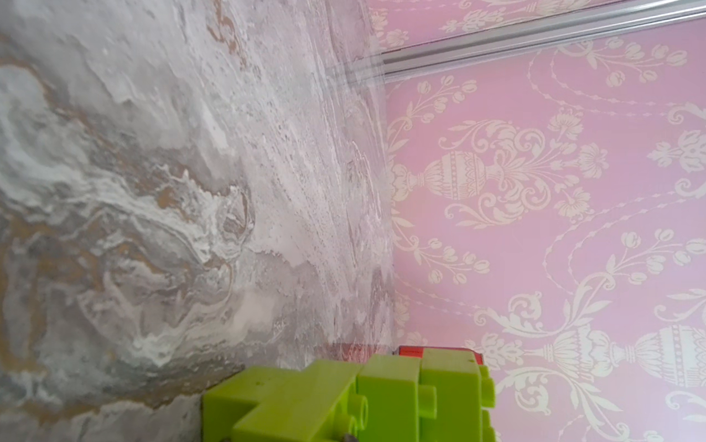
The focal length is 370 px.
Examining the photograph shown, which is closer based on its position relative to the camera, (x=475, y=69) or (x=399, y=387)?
(x=399, y=387)

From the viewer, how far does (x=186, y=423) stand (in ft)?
0.310

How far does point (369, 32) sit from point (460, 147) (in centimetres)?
27.4

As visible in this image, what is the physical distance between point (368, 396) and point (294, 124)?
13.5cm

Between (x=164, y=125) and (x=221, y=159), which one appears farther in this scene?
(x=221, y=159)

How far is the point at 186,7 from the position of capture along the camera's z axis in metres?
0.111

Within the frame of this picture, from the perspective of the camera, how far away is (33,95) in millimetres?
60

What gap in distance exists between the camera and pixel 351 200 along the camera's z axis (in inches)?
13.28

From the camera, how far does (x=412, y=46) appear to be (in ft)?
2.327

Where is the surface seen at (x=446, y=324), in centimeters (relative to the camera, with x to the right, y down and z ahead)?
(15.5, 16.9, 67.5)

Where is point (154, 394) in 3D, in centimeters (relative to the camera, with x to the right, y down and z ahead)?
(-4.9, 4.0, 8.4)

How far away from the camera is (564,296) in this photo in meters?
0.652

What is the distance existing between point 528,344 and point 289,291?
58.6cm

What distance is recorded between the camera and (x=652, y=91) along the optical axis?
66.8cm

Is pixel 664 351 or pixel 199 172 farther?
pixel 664 351

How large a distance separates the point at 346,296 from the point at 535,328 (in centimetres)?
47.6

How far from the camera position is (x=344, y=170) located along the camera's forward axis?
0.314m
